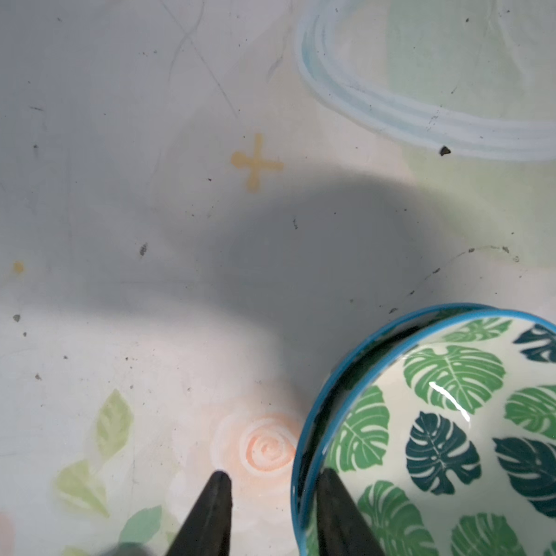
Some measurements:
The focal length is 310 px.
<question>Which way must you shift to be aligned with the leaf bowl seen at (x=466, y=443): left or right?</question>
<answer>Right.</answer>
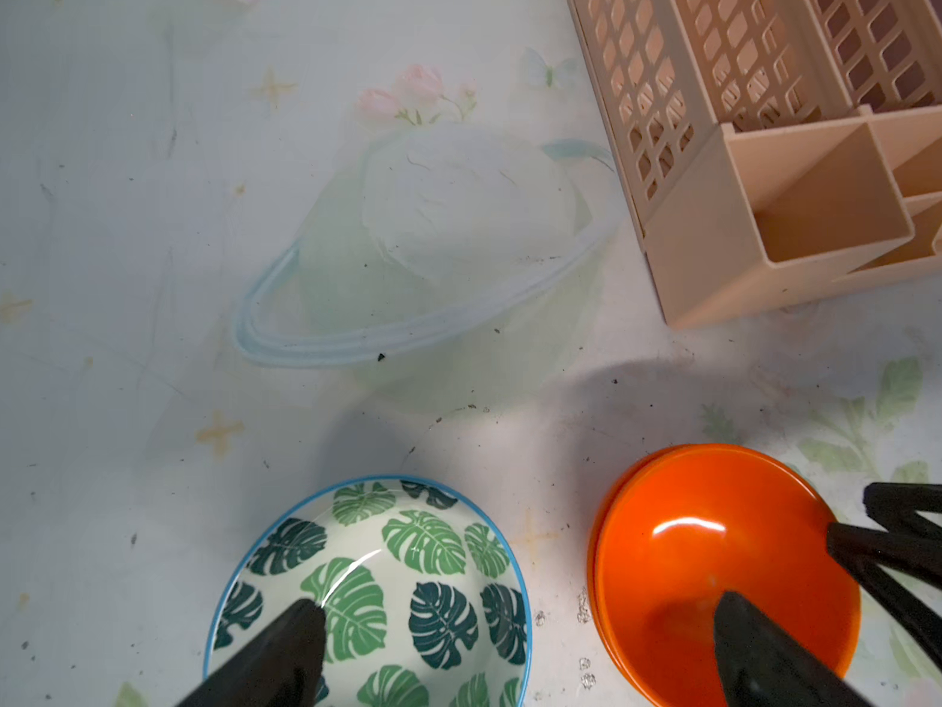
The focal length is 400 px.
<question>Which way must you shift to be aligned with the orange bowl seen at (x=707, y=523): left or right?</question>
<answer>Right.</answer>
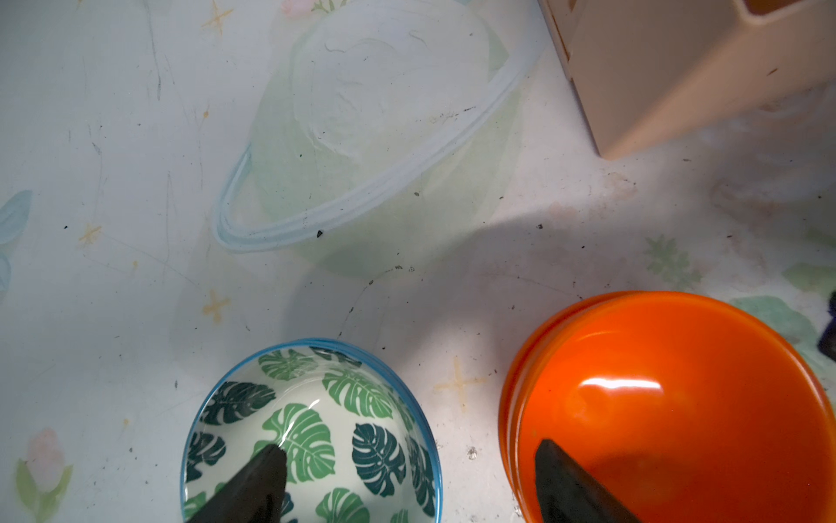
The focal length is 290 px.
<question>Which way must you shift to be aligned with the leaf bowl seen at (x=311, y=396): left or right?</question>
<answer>Left.</answer>
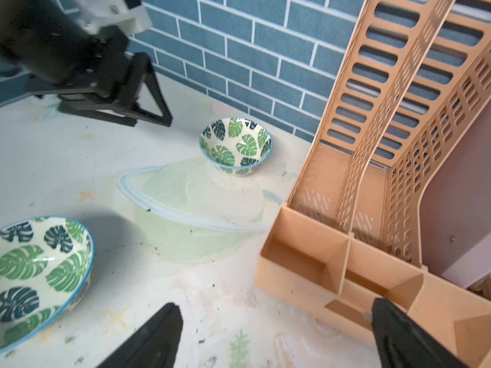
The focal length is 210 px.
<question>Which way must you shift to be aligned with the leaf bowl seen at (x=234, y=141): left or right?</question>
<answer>Left.</answer>
